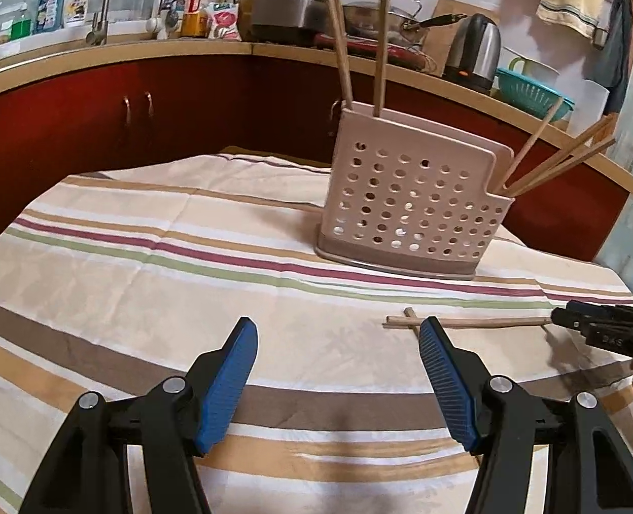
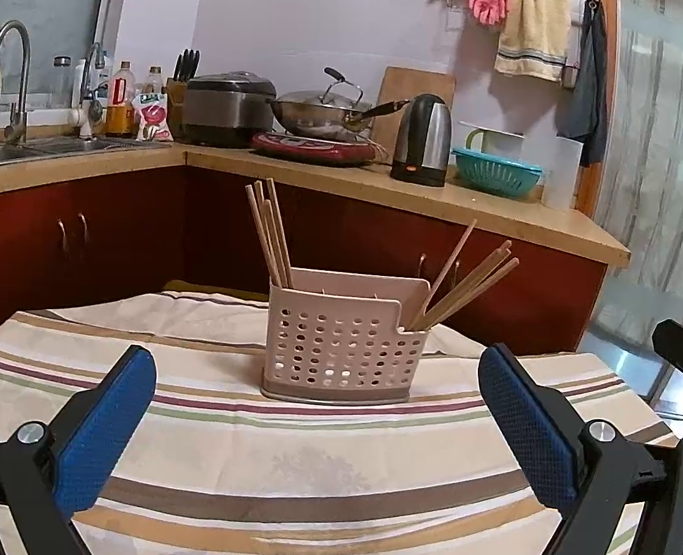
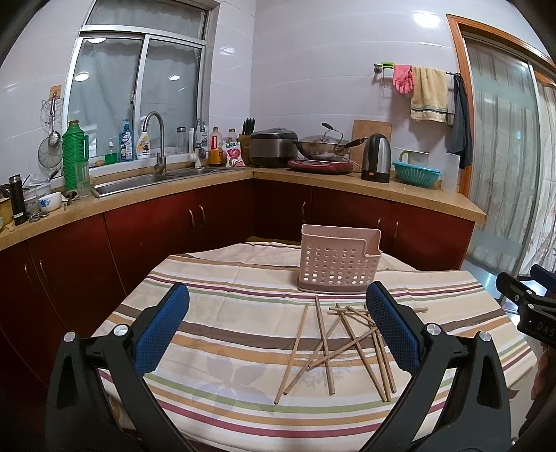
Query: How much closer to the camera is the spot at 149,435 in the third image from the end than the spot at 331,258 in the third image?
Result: 15.1 in.
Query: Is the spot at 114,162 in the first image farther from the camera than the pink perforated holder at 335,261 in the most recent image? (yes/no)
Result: Yes.
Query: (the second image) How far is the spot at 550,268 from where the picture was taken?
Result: 29.4 in.
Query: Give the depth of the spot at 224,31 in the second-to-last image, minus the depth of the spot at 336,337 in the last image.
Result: 42.0 in.
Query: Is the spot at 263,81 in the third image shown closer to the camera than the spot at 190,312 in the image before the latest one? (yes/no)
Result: No.
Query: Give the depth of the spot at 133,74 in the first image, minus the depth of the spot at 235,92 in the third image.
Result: -40.0 in.
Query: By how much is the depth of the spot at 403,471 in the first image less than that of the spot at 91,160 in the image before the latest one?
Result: 21.3 in.
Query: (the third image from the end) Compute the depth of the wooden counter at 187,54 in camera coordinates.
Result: 23.7 in.
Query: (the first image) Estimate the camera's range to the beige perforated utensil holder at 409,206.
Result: 10.6 in.
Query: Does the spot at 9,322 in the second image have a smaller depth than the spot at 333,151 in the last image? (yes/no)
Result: Yes.
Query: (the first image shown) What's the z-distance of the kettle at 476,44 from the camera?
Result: 23.0 in.
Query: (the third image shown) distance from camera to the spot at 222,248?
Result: 27.9 in.
